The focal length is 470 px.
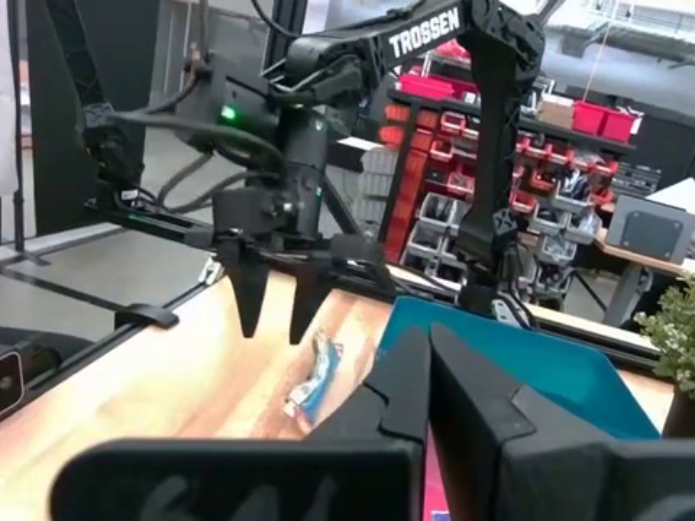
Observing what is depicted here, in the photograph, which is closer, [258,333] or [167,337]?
[167,337]

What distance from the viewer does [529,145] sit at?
2080mm

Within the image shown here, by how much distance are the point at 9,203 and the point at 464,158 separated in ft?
7.231

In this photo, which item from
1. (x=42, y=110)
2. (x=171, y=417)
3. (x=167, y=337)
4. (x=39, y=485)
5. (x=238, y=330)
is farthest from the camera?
(x=42, y=110)

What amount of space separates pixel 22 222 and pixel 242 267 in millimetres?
2363

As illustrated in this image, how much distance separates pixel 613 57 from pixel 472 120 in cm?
261.9

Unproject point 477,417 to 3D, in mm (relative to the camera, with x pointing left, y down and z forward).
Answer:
(-18, 22, 63)

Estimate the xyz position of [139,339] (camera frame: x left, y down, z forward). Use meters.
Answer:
(0.204, 0.078, 0.475)

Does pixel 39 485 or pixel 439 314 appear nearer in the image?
pixel 39 485

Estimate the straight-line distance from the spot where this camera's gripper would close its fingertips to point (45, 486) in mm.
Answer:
309

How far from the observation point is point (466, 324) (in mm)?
547

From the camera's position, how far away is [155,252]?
110.65 inches

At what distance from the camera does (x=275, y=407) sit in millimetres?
421

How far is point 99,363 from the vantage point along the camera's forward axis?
426mm

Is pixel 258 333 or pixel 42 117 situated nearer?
pixel 258 333

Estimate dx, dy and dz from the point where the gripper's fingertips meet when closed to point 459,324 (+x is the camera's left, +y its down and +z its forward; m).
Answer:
(-0.116, 0.057, 0.440)

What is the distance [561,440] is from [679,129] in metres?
4.956

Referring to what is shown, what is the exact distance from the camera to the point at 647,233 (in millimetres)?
1996

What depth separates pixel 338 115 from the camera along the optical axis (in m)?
0.421

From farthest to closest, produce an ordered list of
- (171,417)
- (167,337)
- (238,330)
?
(238,330)
(167,337)
(171,417)

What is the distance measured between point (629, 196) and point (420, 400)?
2326mm

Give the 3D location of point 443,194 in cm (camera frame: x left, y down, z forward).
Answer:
(-51.9, -35.2, 248.9)

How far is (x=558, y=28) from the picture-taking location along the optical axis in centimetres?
412.4

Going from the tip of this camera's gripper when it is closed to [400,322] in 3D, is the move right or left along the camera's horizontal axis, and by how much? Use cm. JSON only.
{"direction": "right", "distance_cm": 4.5}

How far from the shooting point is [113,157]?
28.06 inches

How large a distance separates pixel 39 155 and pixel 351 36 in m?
2.428

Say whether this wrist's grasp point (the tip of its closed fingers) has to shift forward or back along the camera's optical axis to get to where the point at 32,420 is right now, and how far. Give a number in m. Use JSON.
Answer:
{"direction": "forward", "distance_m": 0.243}
